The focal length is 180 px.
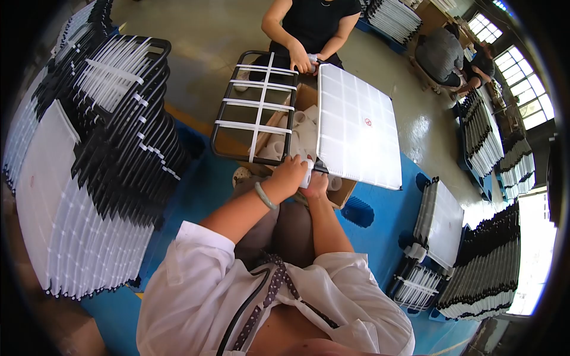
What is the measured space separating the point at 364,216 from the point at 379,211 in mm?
95

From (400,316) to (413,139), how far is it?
1.524 meters

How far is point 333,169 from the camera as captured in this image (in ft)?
1.937

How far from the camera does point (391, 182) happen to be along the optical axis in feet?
2.222

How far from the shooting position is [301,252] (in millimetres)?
446

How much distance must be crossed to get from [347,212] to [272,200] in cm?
71.7

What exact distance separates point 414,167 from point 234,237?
3.955ft

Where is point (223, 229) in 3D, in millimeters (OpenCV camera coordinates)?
(-114, 95, 336)

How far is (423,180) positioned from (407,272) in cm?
61.8

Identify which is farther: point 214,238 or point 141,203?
point 141,203

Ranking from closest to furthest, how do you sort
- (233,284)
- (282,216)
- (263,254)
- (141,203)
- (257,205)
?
(233,284), (257,205), (263,254), (282,216), (141,203)

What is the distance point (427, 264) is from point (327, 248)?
3.644 ft

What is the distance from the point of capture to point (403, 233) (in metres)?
0.882

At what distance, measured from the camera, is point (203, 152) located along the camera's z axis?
32.80 inches

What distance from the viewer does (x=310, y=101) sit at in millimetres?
756

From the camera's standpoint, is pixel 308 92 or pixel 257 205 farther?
pixel 308 92

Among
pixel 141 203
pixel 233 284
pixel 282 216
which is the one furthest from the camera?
pixel 141 203

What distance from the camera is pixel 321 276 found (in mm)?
289

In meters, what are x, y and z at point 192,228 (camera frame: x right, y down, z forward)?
(-0.147, 0.079, 0.269)

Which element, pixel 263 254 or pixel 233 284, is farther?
pixel 263 254

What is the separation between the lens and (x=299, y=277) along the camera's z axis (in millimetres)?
301

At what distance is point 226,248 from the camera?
318mm

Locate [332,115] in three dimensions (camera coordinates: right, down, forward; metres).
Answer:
(0.188, -0.245, 0.631)
